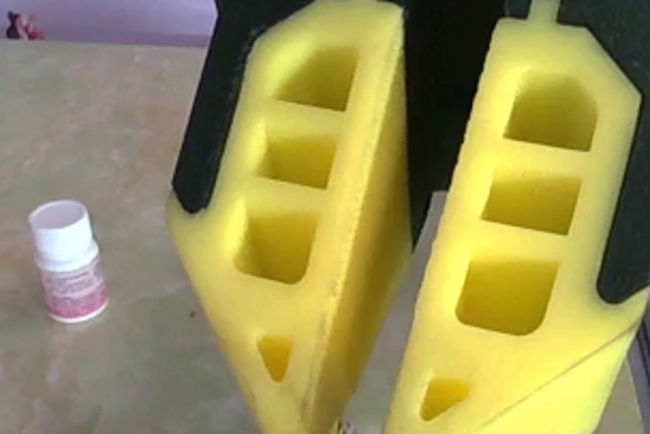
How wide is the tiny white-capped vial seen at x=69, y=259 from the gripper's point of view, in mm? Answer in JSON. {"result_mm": 27}
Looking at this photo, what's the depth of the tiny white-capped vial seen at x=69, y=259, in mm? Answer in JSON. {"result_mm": 371}
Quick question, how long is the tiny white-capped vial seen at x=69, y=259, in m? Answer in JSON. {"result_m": 0.06}
